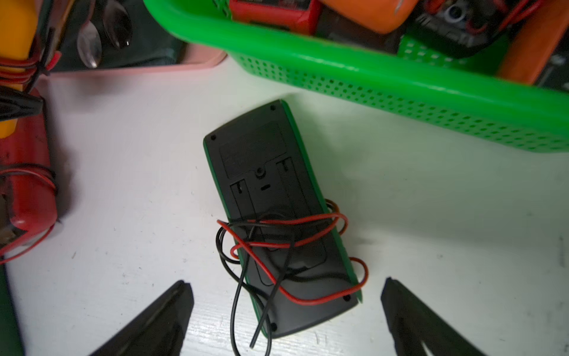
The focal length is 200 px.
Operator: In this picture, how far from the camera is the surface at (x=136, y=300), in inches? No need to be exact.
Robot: 8 inches
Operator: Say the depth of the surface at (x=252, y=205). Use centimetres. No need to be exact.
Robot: 17 centimetres
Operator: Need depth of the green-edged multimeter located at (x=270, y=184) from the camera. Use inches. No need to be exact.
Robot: 7 inches
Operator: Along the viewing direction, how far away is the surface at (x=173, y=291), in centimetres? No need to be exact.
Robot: 9 centimetres
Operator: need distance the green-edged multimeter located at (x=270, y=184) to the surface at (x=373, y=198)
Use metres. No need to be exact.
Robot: 0.09 metres
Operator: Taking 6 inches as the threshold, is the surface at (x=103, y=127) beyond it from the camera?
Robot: yes
